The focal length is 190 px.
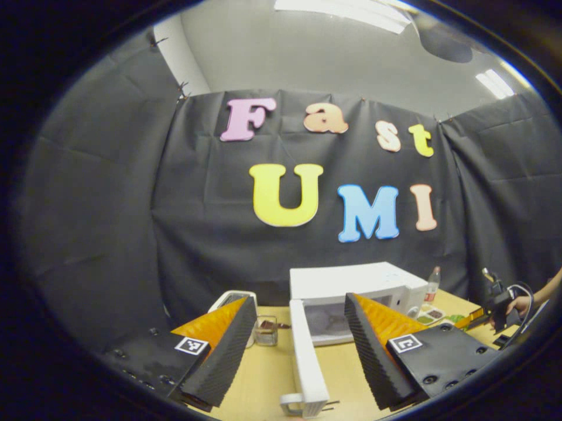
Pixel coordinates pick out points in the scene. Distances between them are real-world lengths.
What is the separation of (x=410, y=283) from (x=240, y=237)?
0.716 metres

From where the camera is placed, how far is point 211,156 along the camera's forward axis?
0.869 m

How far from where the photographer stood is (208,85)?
6.367 feet

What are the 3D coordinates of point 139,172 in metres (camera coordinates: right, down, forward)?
(-0.655, -0.200, 0.660)

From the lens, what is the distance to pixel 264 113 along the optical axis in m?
0.931

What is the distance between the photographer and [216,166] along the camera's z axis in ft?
2.840

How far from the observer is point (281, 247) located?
0.850 meters

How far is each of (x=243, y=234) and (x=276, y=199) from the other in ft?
0.791

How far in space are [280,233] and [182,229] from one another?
472 millimetres

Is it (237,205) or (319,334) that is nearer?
(319,334)

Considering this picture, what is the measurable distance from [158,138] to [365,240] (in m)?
1.240

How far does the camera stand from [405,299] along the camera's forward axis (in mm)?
429

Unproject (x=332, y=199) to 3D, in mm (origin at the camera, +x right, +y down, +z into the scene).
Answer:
(253, -61, 888)

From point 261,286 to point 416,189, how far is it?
3.470 ft

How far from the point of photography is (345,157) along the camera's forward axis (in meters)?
0.916

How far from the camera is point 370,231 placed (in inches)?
34.14

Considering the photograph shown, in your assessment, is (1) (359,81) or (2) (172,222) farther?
(1) (359,81)

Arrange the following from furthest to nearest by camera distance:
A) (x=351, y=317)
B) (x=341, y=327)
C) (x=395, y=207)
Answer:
(x=395, y=207), (x=341, y=327), (x=351, y=317)

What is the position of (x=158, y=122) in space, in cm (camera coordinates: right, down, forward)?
(-67.0, -53.2, 73.4)

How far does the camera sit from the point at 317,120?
93.6cm

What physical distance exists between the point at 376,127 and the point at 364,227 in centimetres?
70.2

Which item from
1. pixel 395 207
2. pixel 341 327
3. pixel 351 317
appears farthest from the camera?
pixel 395 207

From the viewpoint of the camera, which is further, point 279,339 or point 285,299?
point 285,299
